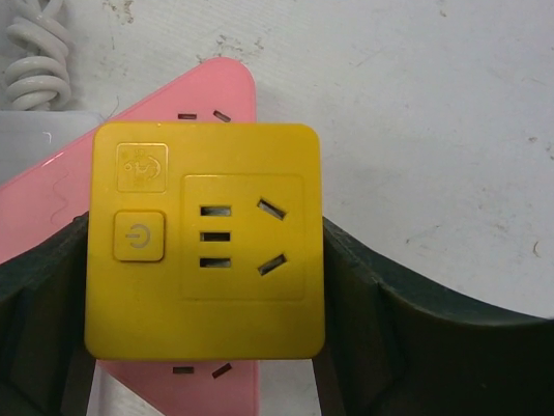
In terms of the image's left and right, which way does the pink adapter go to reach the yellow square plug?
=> Right.
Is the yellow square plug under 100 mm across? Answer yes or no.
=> Yes.
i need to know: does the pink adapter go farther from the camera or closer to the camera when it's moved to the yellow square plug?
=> Closer.
